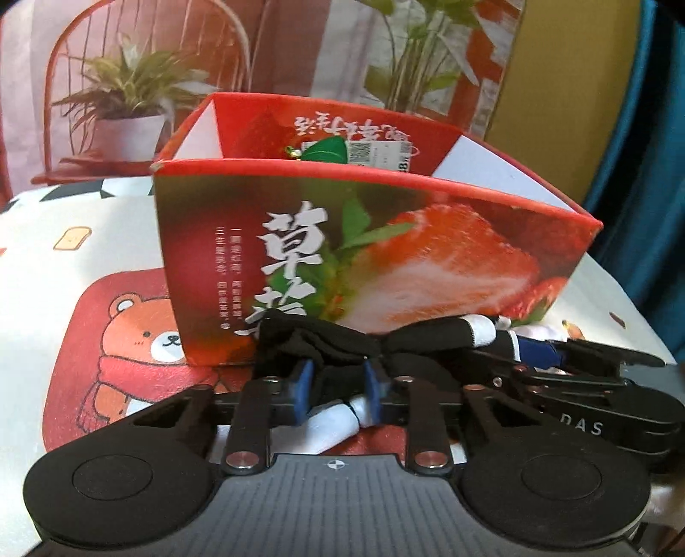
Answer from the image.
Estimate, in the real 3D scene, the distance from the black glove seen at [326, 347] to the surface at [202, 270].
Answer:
67 mm.
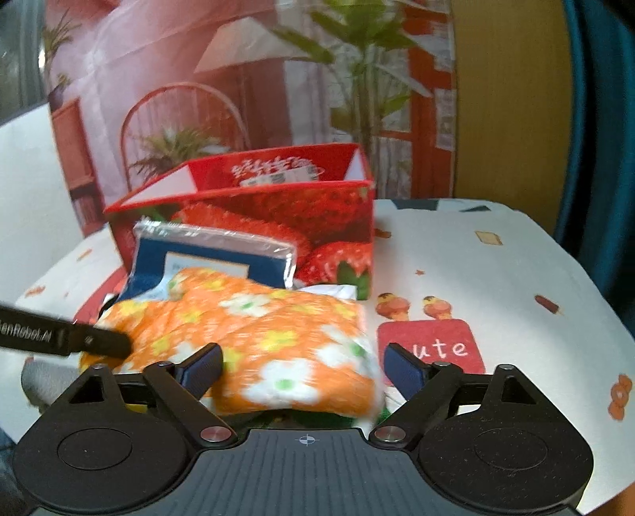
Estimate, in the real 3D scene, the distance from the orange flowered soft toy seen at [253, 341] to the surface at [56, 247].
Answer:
1288 mm.
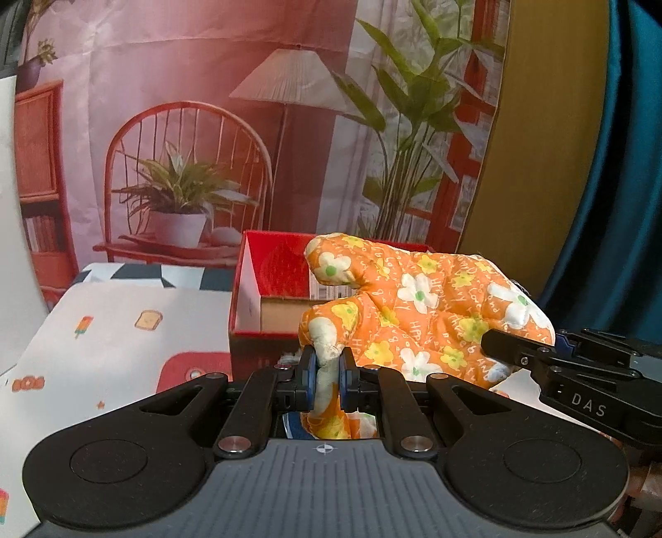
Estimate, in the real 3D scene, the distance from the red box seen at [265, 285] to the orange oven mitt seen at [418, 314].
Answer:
331 mm.
